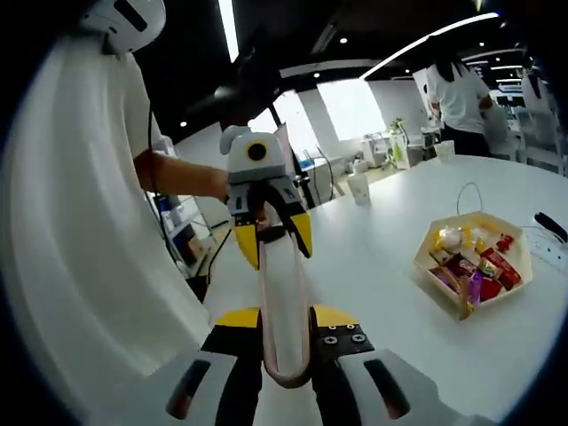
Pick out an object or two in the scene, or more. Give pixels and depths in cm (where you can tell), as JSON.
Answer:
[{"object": "power strip", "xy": [552, 250]}, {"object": "cup", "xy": [358, 187], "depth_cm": 53.8}]

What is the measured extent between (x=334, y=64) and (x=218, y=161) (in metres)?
3.580

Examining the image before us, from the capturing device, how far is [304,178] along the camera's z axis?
0.798 m

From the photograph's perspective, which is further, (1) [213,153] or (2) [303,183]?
(1) [213,153]

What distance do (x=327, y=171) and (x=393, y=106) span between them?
408.8cm

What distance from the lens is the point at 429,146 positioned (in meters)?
2.471

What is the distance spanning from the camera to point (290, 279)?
34.5cm

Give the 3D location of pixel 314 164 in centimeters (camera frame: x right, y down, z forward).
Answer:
(34.4, -69.2, 227.1)

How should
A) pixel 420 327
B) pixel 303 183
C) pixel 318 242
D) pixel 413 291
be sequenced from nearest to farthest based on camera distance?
pixel 420 327 < pixel 413 291 < pixel 318 242 < pixel 303 183

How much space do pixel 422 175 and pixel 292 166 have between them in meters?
0.534

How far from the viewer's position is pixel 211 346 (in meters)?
0.060

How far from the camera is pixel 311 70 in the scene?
3224 millimetres

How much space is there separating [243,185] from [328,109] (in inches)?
196.41

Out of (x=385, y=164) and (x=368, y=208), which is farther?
(x=385, y=164)

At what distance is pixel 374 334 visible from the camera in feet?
0.567

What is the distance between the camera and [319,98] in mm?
4123

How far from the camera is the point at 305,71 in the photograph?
10.553ft

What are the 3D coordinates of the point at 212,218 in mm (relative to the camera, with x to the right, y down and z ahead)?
(-1812, -27, 4331)
